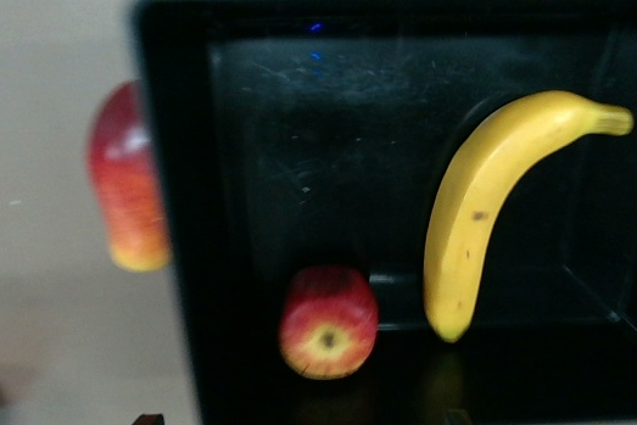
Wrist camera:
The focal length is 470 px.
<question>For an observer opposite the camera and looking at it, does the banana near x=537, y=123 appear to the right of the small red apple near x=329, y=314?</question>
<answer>no</answer>
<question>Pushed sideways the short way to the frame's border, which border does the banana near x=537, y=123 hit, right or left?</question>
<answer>right</answer>
